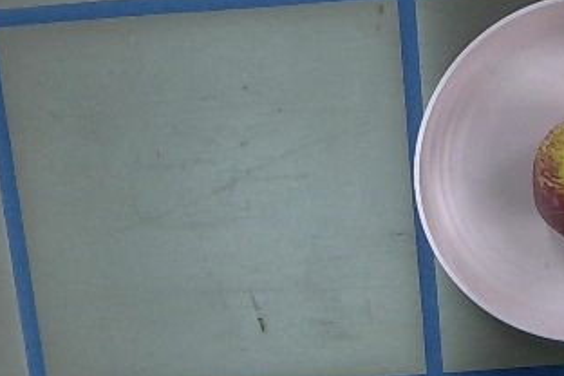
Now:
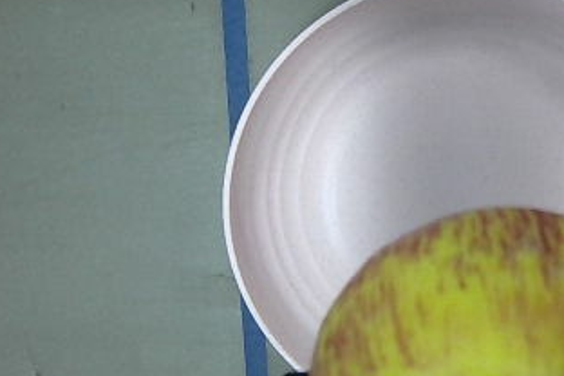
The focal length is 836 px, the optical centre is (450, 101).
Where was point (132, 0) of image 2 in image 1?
[332, 26]
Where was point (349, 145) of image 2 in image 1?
[499, 127]
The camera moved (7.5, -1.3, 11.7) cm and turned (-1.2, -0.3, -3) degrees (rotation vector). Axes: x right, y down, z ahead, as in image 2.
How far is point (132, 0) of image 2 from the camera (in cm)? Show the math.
Match in image 1: (332, 26)
Lens distortion: small
Without the rotation = (332, 26) rotated by (1.2, 0.3, 3) degrees = (341, 2)
Shift in x = 341 - 132 = 209 px
Pixels from centre = 341 - 450 = -109 px
Depth = (focal length · move right - pixels from centre · move ahead) / shift = (836 · 7.5 - (-109) · 11.7) / 209 = (6270 - (-1275.3)) / 209 = 7545.3 / 209 = 36.1 cm
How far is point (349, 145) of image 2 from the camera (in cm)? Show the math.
Match in image 1: (499, 127)
Lens distortion: small
Without the rotation = (499, 127) rotated by (1.2, 0.3, 3) degrees = (502, 112)
Shift in x = 502 - 349 = 153 px
Pixels from centre = 502 - 450 = 52 px
Depth = (focal length · move right - pixels from centre · move ahead) / shift = (836 · 7.5 - 52 · 11.7) / 153 = (6270 - 608.4) / 153 = 5661.6 / 153 = 37.0 cm
